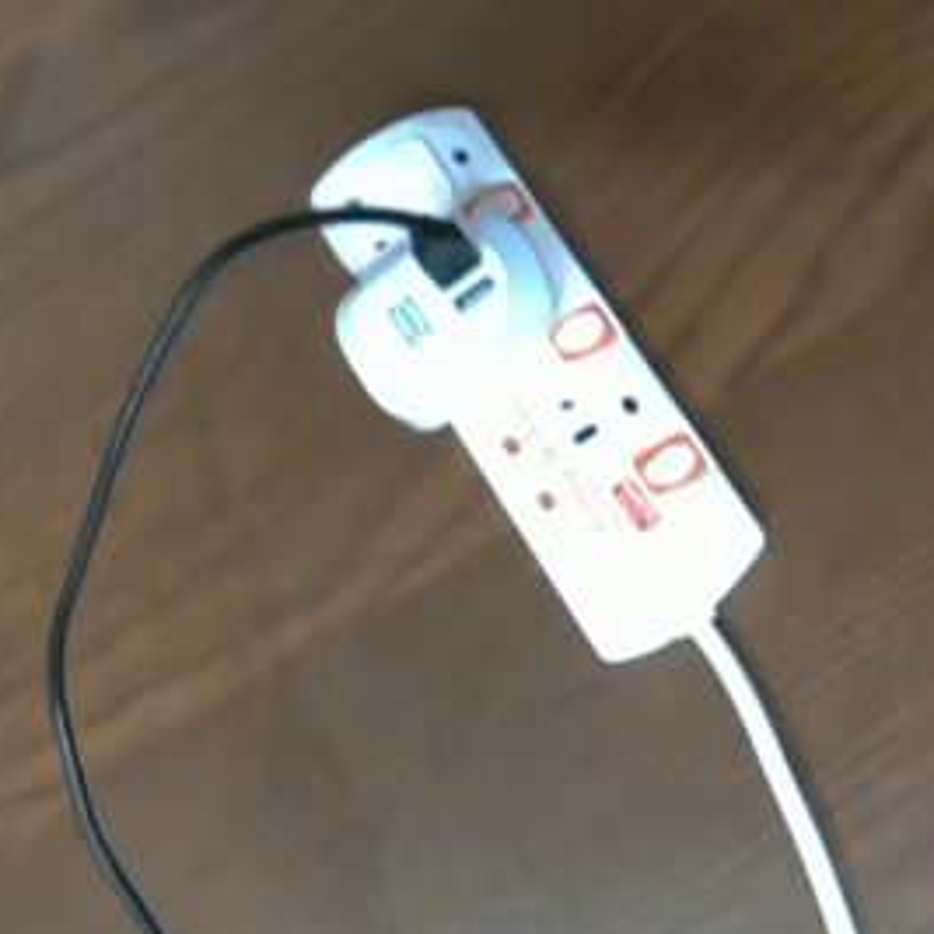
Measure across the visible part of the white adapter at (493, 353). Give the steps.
Actual size ≈ 20.5 cm
Opposite edges: (353, 151), (688, 634)
Apparent size = √((688 - 353)² + (634 - 151)²) = 588 px
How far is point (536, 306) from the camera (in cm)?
36.1
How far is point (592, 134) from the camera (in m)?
0.41
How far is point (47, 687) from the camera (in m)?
0.45
